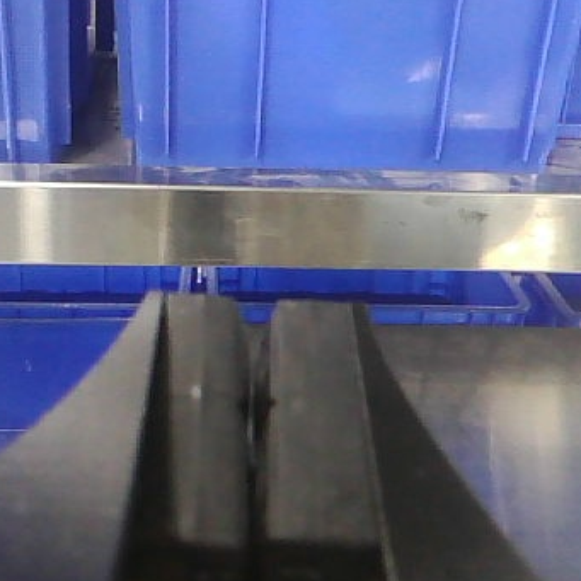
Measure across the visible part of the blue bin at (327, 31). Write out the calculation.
Actual size ≈ 32.4 cm
Opposite edges: (117, 26), (577, 39)
Size in the image = √((577 - 117)² + (39 - 26)²) = 460 px
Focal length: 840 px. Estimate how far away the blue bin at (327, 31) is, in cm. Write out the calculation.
Depth = focal length × actual size / size in the image = 840 × 32.4 / 460 = 59.2 cm
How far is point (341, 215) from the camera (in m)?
0.568
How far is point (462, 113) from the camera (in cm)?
61.4
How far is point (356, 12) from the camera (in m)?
0.584
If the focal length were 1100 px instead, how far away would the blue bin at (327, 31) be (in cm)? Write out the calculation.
Depth = focal length × actual size / size in the image = 1100 × 32.4 / 460 = 77.5 cm
